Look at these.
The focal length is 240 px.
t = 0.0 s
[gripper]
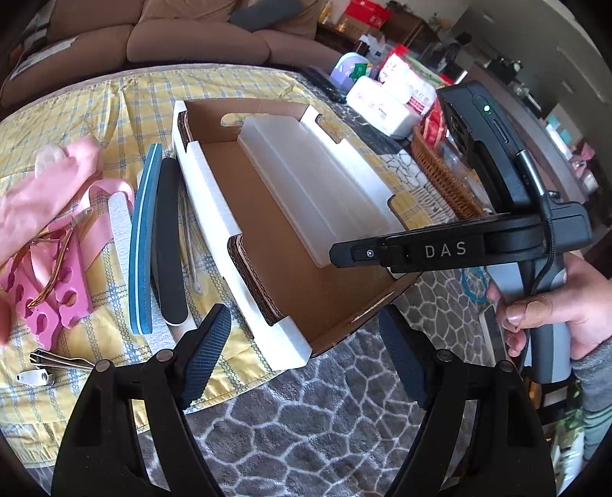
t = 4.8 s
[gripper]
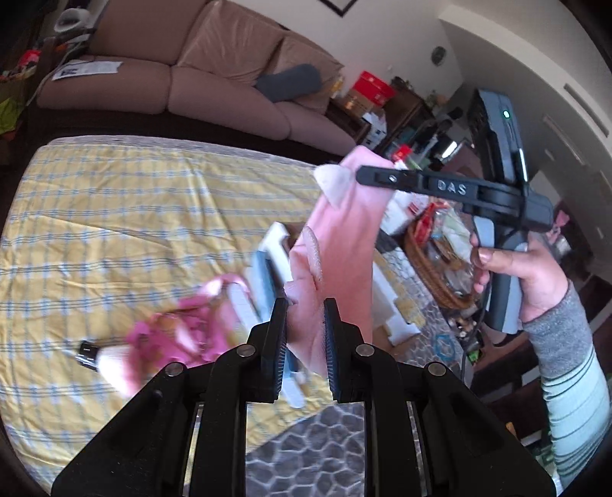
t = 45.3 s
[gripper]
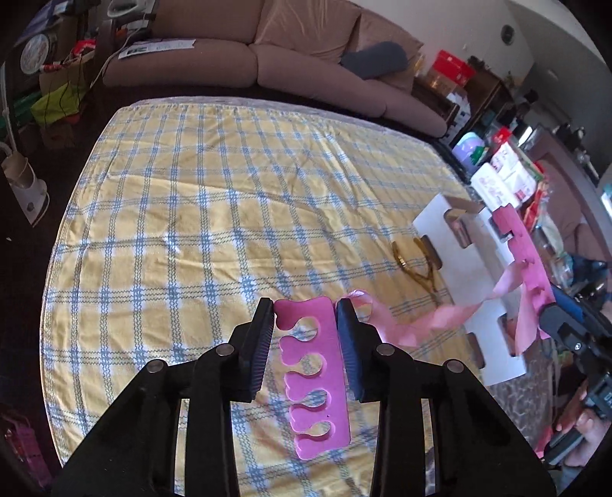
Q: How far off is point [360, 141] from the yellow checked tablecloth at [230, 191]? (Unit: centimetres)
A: 27.9
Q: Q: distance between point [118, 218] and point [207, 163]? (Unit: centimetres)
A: 11.5
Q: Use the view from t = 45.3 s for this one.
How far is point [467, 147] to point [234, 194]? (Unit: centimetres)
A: 76.5
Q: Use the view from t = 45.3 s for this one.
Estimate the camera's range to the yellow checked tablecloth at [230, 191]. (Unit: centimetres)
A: 21.7
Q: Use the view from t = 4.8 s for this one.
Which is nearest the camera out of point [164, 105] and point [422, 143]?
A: point [164, 105]
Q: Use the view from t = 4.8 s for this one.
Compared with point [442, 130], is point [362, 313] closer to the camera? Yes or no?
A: Yes
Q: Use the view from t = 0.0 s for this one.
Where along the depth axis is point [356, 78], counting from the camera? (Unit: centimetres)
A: 54.2
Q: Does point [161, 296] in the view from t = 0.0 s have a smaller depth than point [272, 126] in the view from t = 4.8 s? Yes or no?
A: Yes
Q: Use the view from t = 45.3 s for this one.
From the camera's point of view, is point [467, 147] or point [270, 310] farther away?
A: point [467, 147]
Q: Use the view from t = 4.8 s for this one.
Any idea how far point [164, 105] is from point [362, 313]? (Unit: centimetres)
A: 96.2
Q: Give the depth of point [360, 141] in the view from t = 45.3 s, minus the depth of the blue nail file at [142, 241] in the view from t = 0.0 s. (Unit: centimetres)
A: 26.1
